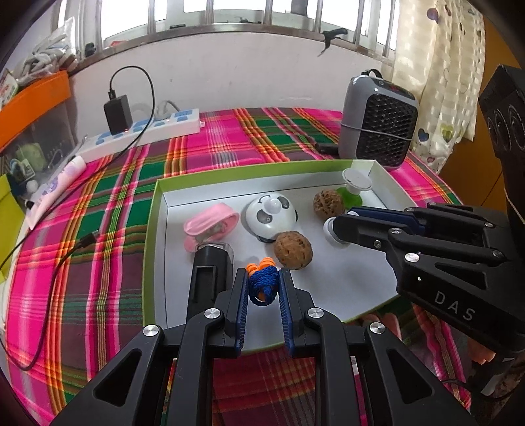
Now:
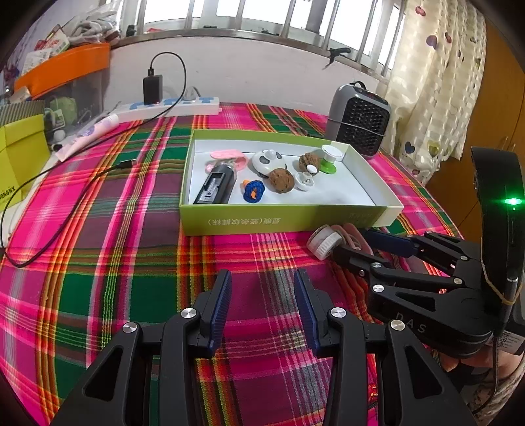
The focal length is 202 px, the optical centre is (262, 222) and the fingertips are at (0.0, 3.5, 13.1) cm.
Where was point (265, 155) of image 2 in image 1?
[265, 208]
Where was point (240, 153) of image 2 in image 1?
[228, 210]
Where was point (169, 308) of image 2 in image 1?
out of view
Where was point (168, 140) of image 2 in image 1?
[137, 186]
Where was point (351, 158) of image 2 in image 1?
[378, 179]
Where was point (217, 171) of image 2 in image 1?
[204, 264]
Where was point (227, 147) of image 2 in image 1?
[211, 198]
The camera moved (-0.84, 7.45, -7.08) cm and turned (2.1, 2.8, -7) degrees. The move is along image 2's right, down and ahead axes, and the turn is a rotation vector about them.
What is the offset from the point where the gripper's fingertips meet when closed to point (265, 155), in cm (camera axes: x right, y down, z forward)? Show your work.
In image 1: (265, 208)
Lens distortion: small
With the camera's turn undone = (265, 208) rotated by (-2.1, -2.8, 7) degrees = (256, 215)
Parallax in y = 215 - 155 = 60 px
Pixels from centre = 215 - 222 = -7 px
Depth = (focal length * move down - pixels from centre * move ahead) / parallax = (202 * 7.45 - (-7) * (-7.08)) / 60 = (1504.9 - 49.56) / 60 = 1455.34 / 60 = 24.3 cm
Right of the camera ≈ 0.4 cm
Down from the camera ≈ -8.4 cm
Offset = (right, down, depth) - fingertips = (0.4, -8.4, 24.3) - (0.0, 3.5, 13.1) = (0.4, -11.9, 11.2) cm
Would closing now pinch that exact spot? no
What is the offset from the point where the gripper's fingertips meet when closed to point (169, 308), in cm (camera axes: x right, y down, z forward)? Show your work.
In image 1: out of view, so can't triangulate
Depth ≈ 11.9 cm
Right of the camera ≈ -6.3 cm
Down from the camera ≈ 5.9 cm
Offset = (right, down, depth) - fingertips = (-6.3, 5.9, 11.9) - (0.0, 3.5, 13.1) = (-6.3, 2.4, -1.2) cm
Would closing now pinch that exact spot? no
